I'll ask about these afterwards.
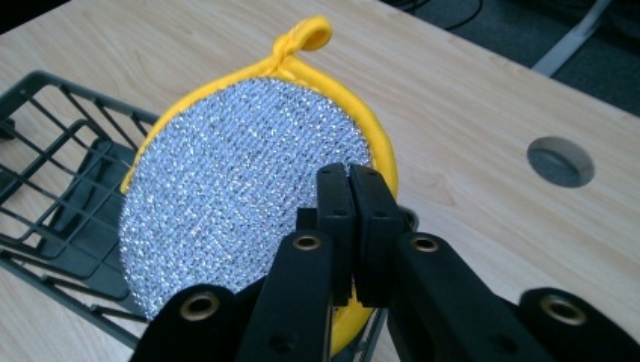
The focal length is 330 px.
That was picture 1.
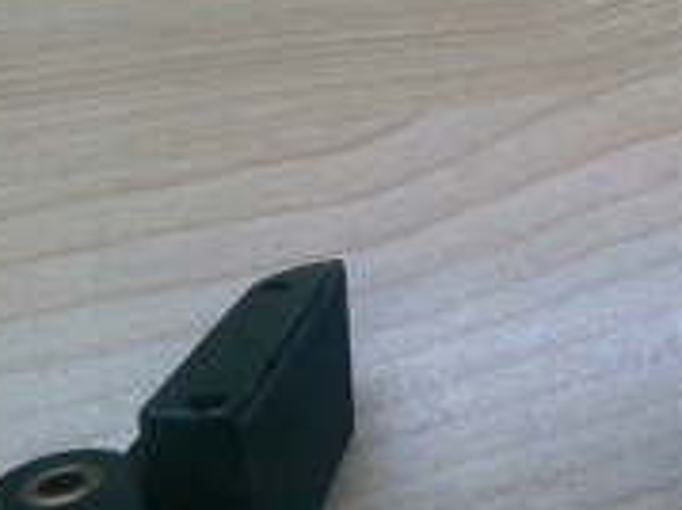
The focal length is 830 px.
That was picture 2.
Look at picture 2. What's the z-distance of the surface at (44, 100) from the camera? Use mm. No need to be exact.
147 mm
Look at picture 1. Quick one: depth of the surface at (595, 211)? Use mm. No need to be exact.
240 mm
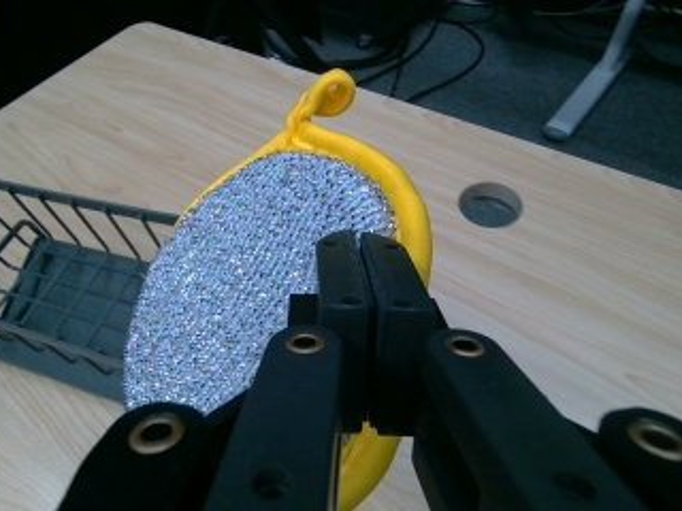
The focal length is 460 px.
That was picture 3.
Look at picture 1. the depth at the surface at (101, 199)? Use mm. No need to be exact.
226 mm
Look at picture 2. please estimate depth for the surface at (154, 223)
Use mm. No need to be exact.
132 mm
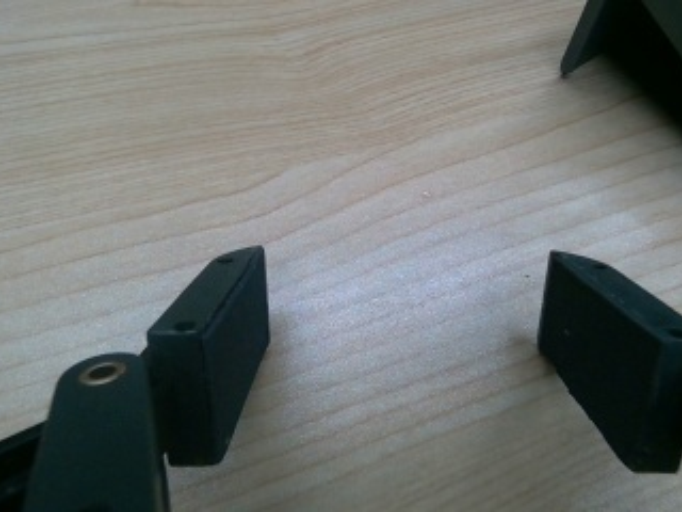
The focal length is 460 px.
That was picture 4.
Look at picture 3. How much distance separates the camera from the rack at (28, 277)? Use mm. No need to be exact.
332 mm
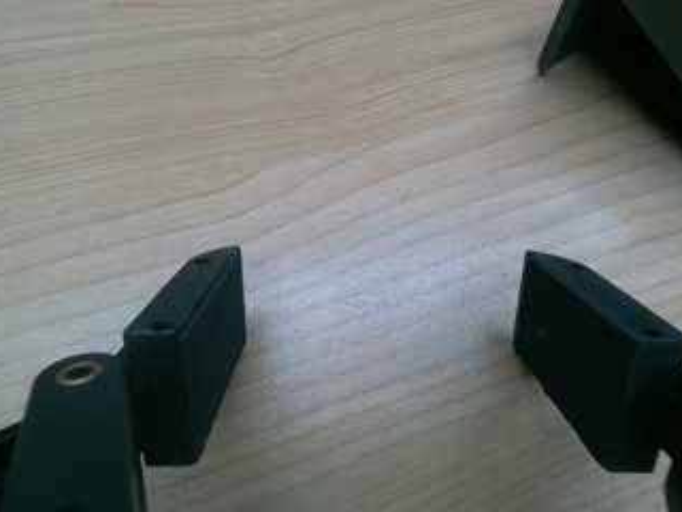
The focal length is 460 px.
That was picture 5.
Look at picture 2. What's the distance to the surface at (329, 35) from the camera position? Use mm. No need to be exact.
148 mm
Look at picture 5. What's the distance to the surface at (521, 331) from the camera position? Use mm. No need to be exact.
105 mm
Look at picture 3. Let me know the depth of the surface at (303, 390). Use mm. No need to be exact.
62 mm
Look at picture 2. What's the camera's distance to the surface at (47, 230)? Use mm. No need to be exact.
133 mm
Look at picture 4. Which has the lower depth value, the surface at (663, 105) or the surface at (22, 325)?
the surface at (22, 325)
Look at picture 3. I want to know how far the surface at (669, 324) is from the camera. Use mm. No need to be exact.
310 mm
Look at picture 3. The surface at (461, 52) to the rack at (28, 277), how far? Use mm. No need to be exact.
1581 mm
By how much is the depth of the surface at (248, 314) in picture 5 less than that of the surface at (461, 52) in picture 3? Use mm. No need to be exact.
1479 mm
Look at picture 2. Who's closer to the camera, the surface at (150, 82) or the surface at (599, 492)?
the surface at (599, 492)
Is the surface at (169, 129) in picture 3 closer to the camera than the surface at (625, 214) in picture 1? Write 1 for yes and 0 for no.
0
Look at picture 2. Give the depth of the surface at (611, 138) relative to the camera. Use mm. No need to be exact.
131 mm
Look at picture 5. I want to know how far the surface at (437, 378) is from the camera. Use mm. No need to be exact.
106 mm
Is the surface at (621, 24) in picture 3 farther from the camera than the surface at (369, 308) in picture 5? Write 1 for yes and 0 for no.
1
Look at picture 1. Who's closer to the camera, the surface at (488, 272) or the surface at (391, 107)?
the surface at (488, 272)
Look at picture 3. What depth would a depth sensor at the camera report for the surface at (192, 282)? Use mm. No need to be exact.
149 mm
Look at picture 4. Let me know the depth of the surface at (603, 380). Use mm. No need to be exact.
73 mm
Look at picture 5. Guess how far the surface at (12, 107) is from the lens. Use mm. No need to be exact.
143 mm
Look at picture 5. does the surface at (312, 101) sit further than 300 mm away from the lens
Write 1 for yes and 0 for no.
0
